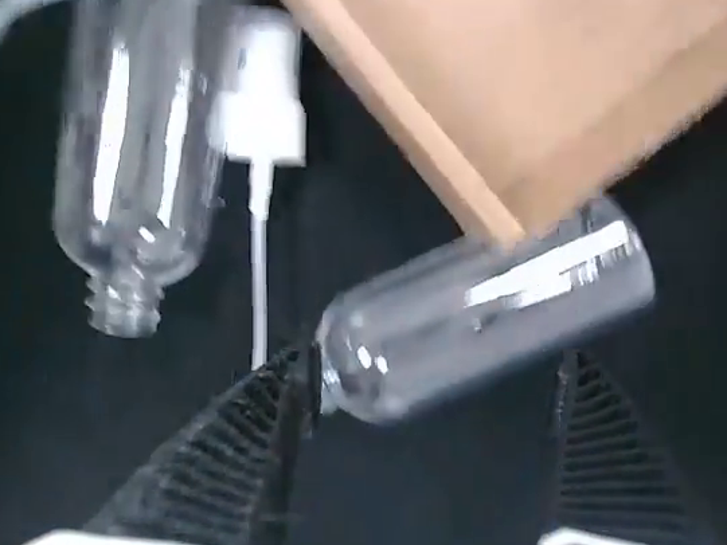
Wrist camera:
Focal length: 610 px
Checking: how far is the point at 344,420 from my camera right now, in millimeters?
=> ~207 mm
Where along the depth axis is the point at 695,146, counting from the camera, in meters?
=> ~0.196 m
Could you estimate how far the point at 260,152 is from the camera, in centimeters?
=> ~18.1 cm
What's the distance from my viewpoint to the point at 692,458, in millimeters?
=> ~212 mm
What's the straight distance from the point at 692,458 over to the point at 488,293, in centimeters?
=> ~10.7 cm
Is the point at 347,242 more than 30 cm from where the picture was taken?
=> no
